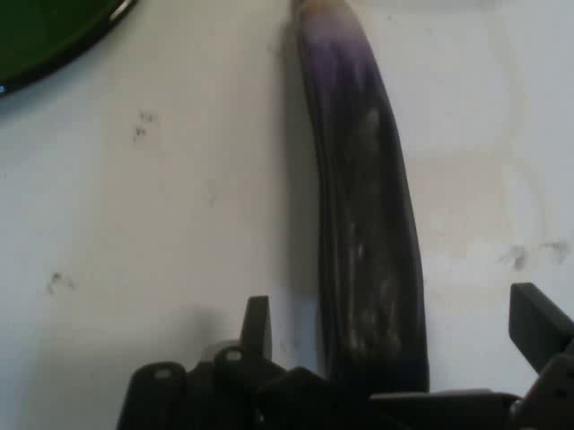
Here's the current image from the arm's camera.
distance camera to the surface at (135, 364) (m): 0.221
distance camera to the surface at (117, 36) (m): 0.241
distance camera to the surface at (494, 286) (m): 0.245
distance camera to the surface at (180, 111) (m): 0.240
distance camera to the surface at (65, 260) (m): 0.224
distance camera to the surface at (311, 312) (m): 0.233
